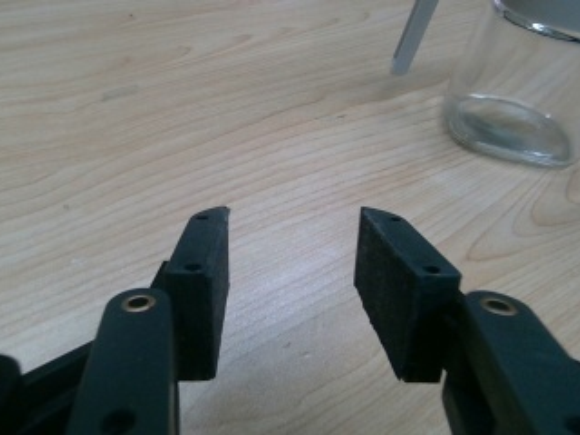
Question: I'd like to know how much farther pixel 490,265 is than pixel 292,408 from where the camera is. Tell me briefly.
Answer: Taking pixel 292,408 as the reference, pixel 490,265 is farther away by 4.9cm.

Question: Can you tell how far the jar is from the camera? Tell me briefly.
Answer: The jar appears at a camera distance of 19.1cm.

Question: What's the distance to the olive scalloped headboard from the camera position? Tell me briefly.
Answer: I can't tell, because I don't see any olive scalloped headboard.

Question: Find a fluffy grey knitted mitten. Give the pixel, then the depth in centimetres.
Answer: This photo doesn't show any fluffy grey knitted mitten.

